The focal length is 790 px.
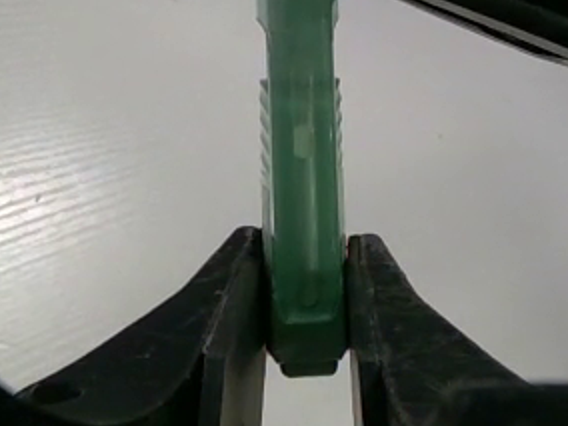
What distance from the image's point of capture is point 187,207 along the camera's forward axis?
332 millimetres

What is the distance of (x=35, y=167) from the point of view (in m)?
0.300

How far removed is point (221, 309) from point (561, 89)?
1.728 feet

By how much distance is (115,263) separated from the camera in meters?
0.303

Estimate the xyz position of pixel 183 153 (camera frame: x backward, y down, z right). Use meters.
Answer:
(-0.342, -0.026, -0.043)

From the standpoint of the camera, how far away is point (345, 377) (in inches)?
3.17

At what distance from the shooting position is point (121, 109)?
33.3cm

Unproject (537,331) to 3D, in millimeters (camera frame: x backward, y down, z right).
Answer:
(-434, 66, 142)

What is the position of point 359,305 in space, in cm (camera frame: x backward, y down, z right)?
(-10.6, 1.2, 1.0)

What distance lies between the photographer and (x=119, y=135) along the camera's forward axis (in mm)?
328

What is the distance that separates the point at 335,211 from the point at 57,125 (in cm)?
21.7

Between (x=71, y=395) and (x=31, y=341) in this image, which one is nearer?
(x=71, y=395)

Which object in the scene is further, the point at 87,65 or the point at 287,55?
the point at 87,65

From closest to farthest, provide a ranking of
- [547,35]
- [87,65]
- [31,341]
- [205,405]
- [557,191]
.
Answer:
[205,405] → [547,35] → [31,341] → [87,65] → [557,191]

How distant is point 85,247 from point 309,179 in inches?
7.73

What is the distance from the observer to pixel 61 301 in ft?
0.937

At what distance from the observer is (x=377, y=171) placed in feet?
1.348

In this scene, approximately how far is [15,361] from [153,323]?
18.7 cm

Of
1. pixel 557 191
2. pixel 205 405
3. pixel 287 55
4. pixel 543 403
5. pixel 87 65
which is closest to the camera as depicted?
pixel 543 403

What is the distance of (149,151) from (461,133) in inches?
8.49

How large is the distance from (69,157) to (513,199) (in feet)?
0.910

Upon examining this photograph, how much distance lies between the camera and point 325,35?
0.116 metres

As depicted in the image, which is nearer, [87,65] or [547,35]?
[547,35]
